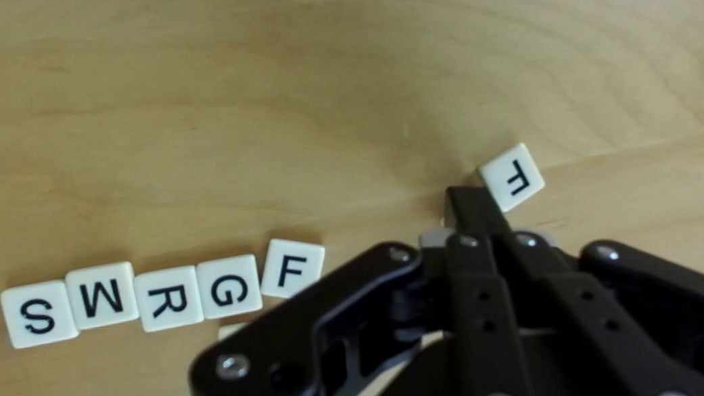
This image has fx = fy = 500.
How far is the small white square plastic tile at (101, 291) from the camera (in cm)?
16.1
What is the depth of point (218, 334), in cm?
16.7
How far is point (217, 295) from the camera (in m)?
0.161
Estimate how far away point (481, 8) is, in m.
0.168
